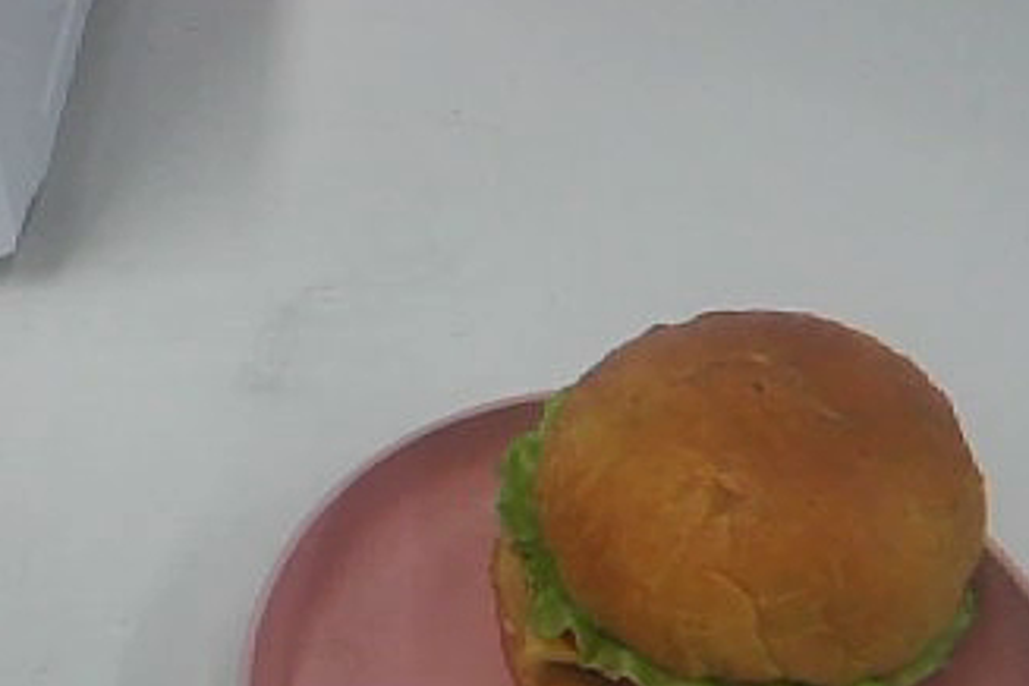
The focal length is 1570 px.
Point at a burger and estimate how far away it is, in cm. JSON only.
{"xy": [744, 511], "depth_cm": 33.8}
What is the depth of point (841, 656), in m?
0.347
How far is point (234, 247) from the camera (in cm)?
54.5
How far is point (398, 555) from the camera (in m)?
0.440
